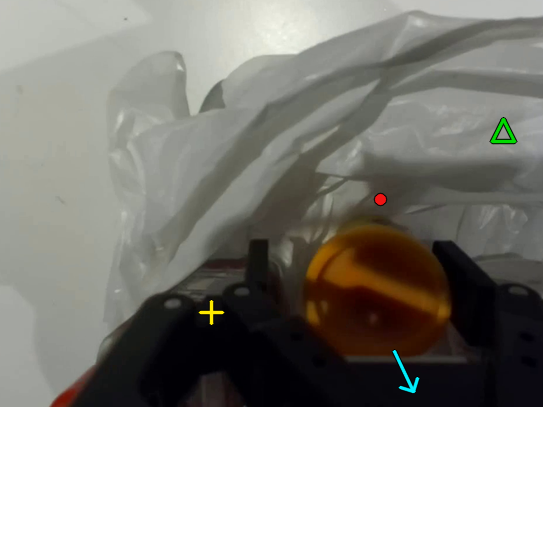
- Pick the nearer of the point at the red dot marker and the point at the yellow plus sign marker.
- The point at the yellow plus sign marker.
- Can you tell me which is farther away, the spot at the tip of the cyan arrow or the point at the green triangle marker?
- The point at the green triangle marker lies farther out.
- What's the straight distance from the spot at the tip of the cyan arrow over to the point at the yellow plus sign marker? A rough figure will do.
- About 0.06 m apart.
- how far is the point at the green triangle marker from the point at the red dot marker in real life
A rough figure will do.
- approx 0.05 m
